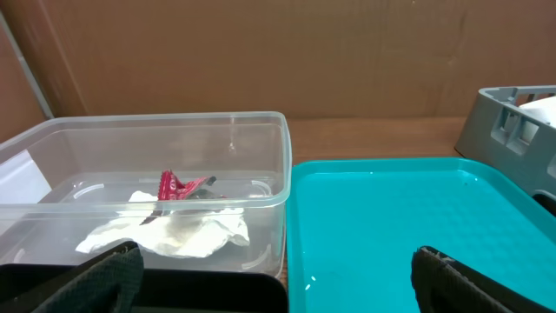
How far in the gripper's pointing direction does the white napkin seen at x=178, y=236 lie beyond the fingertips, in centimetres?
14.1 cm
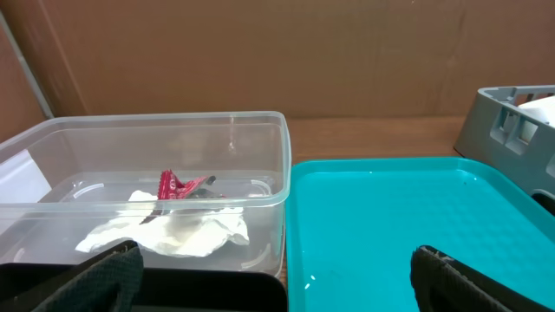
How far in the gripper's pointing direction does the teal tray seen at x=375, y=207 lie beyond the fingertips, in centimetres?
22.3 cm
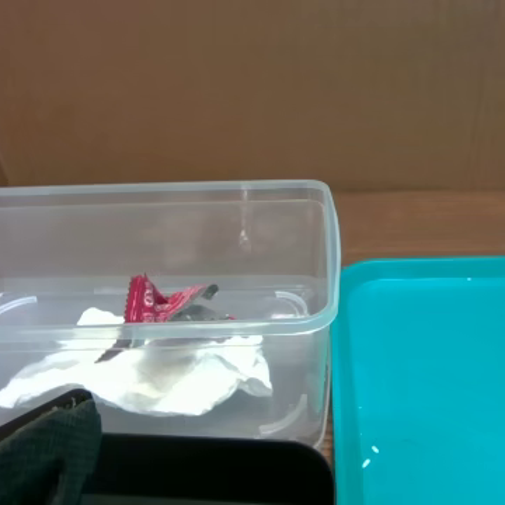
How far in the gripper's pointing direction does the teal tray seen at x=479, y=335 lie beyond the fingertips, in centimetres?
22.3 cm
